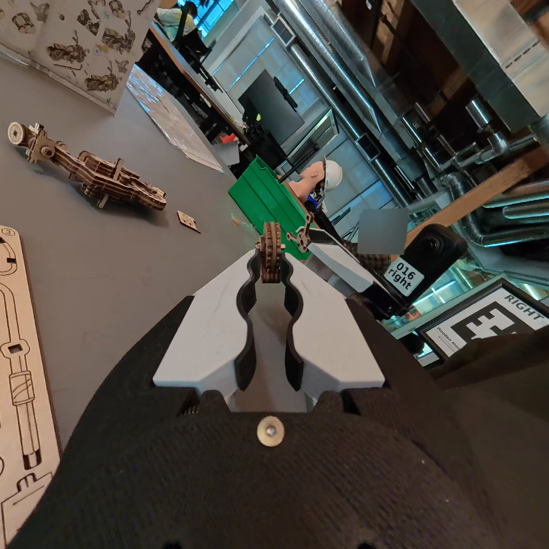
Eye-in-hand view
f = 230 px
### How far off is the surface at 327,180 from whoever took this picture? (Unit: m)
about 1.681 m

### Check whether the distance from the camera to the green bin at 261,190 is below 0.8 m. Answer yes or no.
yes

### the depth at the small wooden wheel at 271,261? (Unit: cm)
about 14.3 cm

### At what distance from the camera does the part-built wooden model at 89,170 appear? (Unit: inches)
about 6.3 in

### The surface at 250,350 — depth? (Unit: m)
about 0.076 m

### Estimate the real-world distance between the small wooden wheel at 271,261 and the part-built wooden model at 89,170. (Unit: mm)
about 144 mm

